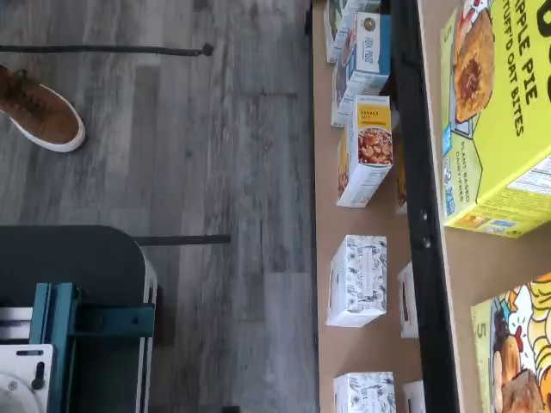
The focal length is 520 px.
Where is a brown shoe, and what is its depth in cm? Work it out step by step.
Pixel: (43, 115)
Opposite edges: (21, 131), (51, 90)
Span in the image = √((51 - 21)² + (131 - 90)²) = 51 px
Real span ≈ 10.4 cm
Depth = focal length × real span / span in the image = 520 × 10.4 / 51 = 106.0 cm
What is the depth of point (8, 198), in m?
1.082
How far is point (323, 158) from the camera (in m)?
1.029
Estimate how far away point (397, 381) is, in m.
0.902
